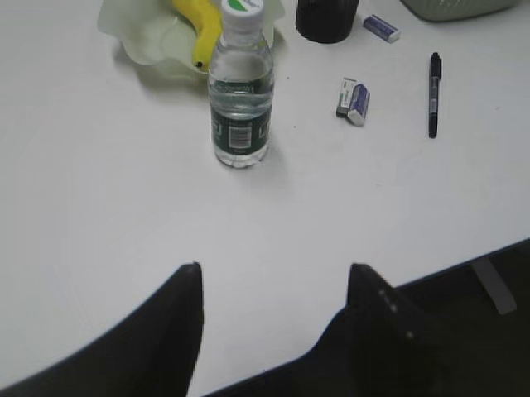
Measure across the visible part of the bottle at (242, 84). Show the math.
Real span: about 5.4 cm
Endpoints: (209, 84), (273, 84)
Span in pixels = 273 - 209 = 64 px
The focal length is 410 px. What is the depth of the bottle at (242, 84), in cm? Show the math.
Distance from the camera = focal length * real span / span in pixels = 410 * 5.4 / 64 = 34.6 cm
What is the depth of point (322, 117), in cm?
46.8
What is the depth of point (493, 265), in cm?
126.2
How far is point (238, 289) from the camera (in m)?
0.353
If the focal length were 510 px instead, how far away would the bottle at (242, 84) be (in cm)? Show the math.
Distance from the camera = focal length * real span / span in pixels = 510 * 5.4 / 64 = 43.0 cm
